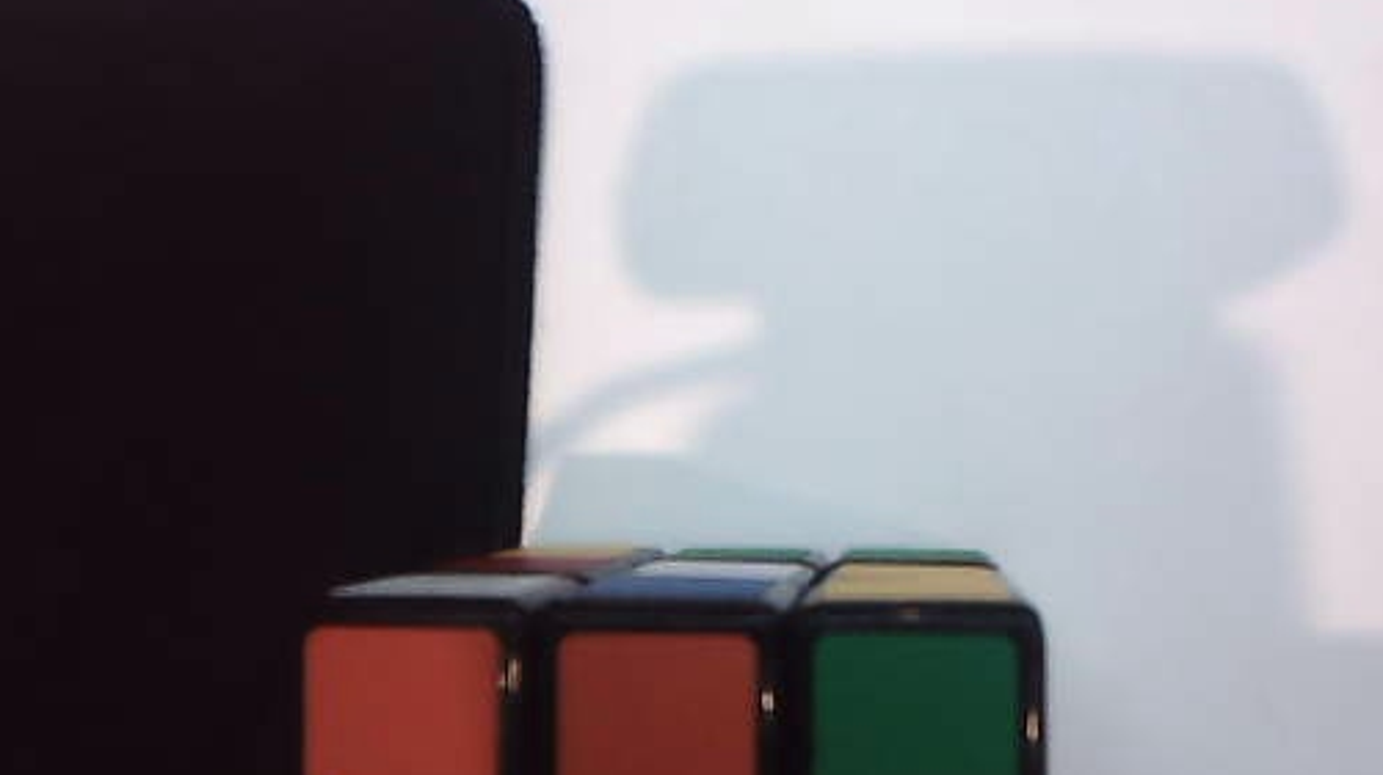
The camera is 151 millimetres above the table.
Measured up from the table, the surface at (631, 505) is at 0 millimetres.
